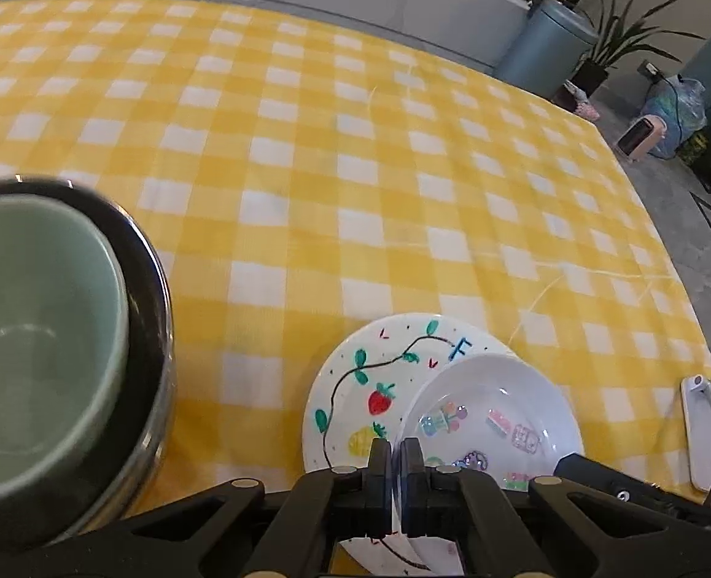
What's the depth of the small dish near (491, 416) in this frame (inches)?
It's about 6.9 inches away.
What's the additional depth of point (384, 135) compared with point (369, 531) (inches)?
My estimate is 10.7 inches.
What's the distance to the stacked bowls near (12, 349) from the camera position (inches)?
Roughly 5.2 inches from the viewpoint.
Tell me how far into the scene point (53, 62) sits, measured from the camera. Answer in inches.
I'd say 11.8 inches.
Seen from the camera, which is farther off, point (205, 199) or point (544, 258)?
Point (544, 258) sits farther back.
what is distance of point (353, 563) to the camera
Answer in inches.
Close to 6.7 inches.
Tell me the distance between the stacked bowls near (12, 349) and the small dish near (491, 416). Answer in inches.
Approximately 7.5 inches.
Can you tell how far point (121, 410) is from the camera (inches)?
Roughly 4.3 inches.
